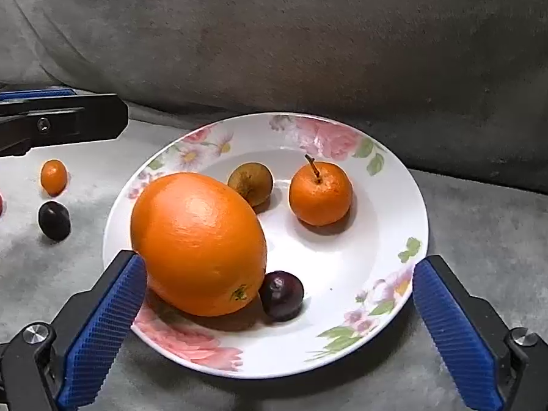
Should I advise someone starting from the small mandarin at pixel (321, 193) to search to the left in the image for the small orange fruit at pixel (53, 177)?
yes
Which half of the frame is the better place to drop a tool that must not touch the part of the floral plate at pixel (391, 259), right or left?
left
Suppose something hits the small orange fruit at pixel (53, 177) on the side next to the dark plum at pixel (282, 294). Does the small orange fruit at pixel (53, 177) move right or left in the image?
left
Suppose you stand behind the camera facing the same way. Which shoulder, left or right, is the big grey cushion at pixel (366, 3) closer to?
right
